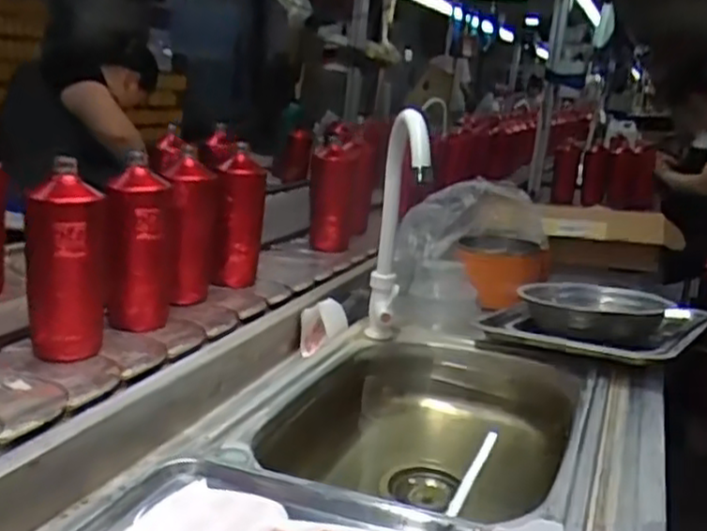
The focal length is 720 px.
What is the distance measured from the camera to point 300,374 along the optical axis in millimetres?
903

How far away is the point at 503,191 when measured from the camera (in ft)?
4.052

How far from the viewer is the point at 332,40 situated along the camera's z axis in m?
2.073

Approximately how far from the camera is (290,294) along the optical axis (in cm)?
105.2

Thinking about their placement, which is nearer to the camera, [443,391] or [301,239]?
[443,391]

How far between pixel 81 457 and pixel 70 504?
42mm

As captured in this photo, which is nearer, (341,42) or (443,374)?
(443,374)

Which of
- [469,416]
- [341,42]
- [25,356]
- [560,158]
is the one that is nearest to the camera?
[25,356]

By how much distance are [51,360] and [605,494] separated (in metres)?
0.573

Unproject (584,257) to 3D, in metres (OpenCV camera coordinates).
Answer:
(0.437, -0.015, 1.368)

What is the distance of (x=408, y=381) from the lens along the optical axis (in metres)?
1.006

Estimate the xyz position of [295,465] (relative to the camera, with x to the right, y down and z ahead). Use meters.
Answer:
(-0.079, 0.276, 0.997)

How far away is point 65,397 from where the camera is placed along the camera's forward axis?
0.698 metres

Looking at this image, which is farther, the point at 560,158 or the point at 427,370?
the point at 560,158

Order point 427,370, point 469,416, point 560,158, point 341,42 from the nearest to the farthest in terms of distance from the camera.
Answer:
point 469,416, point 427,370, point 341,42, point 560,158

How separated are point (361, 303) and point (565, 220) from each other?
54.9 centimetres

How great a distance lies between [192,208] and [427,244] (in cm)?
38.4

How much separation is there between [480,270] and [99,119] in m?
1.207

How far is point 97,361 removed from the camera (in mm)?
785

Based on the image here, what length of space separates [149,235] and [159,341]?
128 mm

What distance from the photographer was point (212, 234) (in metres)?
1.015

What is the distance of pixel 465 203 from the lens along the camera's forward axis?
121.2cm

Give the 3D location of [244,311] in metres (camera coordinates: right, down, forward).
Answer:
(-0.151, 0.063, 1.000)
